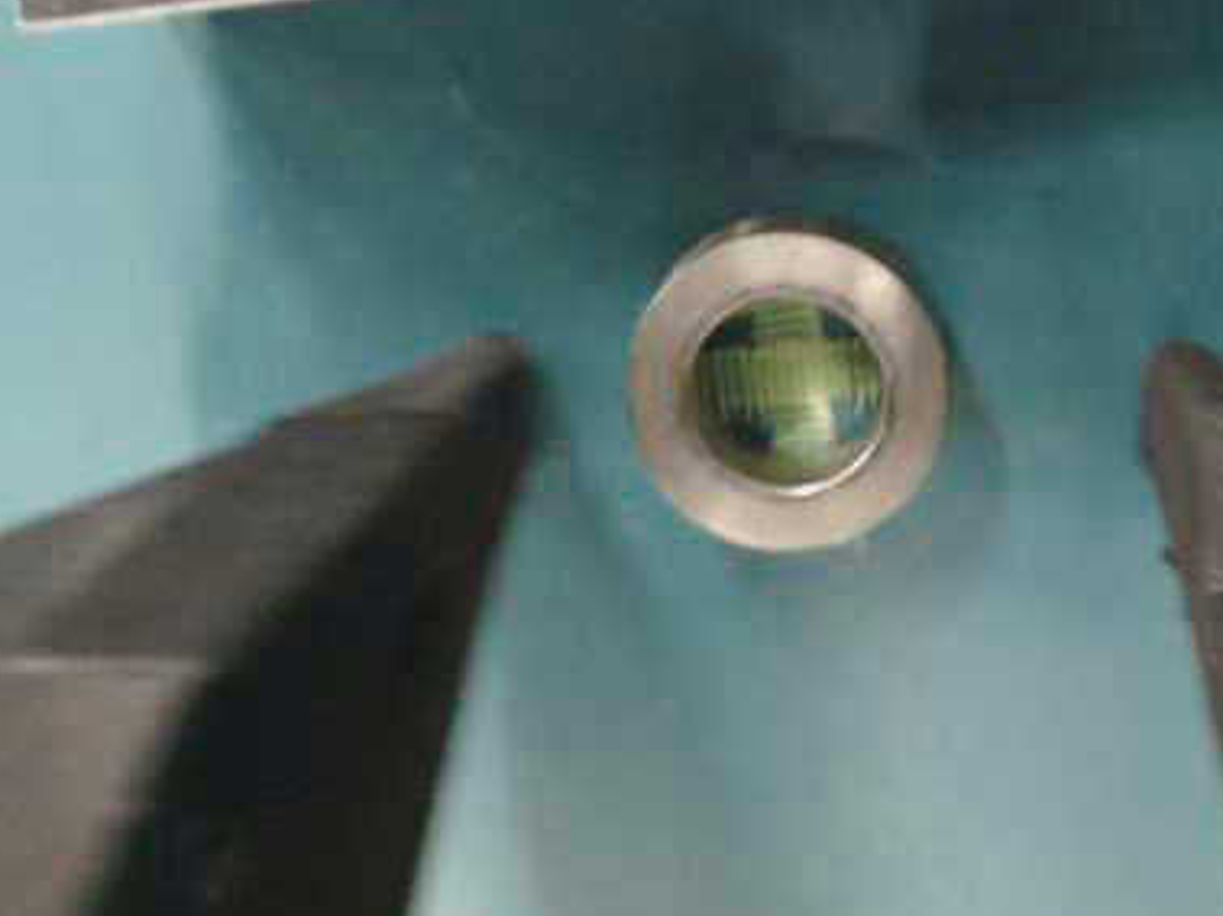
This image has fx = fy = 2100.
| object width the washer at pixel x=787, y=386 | 24 millimetres |
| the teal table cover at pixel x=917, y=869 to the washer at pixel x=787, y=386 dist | 43 millimetres |
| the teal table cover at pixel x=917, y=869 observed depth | 177 millimetres |
